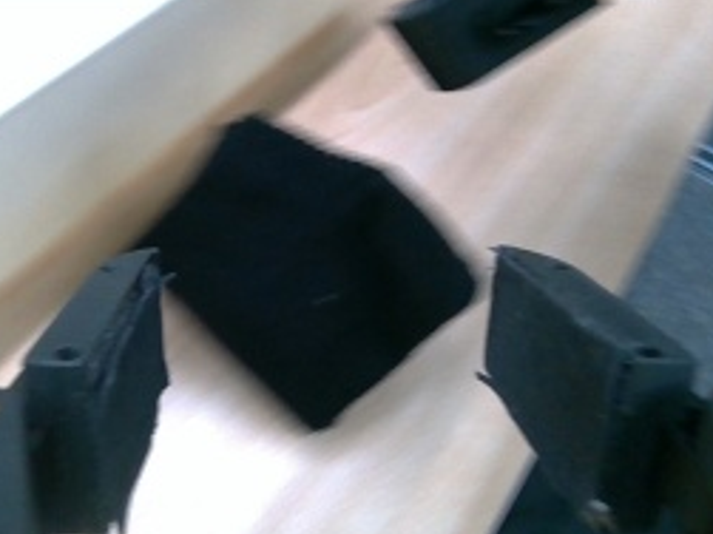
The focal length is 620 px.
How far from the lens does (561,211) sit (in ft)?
0.890

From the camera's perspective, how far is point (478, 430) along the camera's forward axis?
0.215m

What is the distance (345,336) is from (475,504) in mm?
66

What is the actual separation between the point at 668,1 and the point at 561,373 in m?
0.355

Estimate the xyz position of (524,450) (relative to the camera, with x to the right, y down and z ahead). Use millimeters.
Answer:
(54, 60, 214)

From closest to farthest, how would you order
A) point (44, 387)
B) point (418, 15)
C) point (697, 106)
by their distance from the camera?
point (44, 387) → point (418, 15) → point (697, 106)

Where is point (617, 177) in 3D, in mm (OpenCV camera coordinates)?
(112, -39, 286)

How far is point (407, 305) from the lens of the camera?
205mm

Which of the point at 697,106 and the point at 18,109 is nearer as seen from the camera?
the point at 18,109

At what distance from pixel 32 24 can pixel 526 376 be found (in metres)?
0.287

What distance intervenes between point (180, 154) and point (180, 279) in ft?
0.219

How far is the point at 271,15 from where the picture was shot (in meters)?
0.250

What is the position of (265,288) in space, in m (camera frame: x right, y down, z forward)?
(-0.031, 0.007, 0.207)

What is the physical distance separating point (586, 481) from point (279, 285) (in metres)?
0.138

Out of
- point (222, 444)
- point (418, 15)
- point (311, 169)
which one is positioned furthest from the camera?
point (311, 169)

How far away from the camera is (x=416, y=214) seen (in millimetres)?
206

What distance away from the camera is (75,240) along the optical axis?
223mm

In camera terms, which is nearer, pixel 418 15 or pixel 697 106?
pixel 418 15

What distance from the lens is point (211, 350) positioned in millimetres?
212

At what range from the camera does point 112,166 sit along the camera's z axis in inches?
8.53

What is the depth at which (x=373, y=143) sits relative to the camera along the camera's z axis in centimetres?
27.6

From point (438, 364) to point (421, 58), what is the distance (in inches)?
4.61

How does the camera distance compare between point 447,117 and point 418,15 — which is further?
point 447,117
